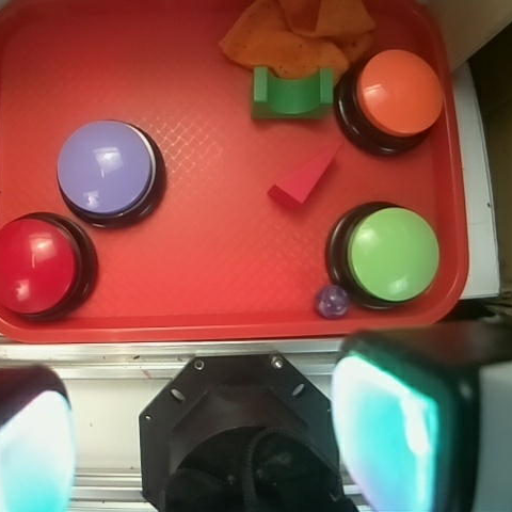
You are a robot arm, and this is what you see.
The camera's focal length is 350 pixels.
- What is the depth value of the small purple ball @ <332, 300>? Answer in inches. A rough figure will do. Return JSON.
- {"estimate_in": 11}
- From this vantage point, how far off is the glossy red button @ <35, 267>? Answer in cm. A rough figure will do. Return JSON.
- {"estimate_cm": 26}
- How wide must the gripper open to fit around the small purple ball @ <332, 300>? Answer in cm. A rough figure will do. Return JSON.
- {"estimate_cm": 3}
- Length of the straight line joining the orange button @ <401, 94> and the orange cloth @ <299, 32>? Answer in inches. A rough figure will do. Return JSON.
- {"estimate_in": 4}
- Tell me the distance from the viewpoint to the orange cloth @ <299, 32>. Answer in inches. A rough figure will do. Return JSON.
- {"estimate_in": 11}
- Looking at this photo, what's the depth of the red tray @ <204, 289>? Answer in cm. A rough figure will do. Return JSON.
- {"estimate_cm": 29}
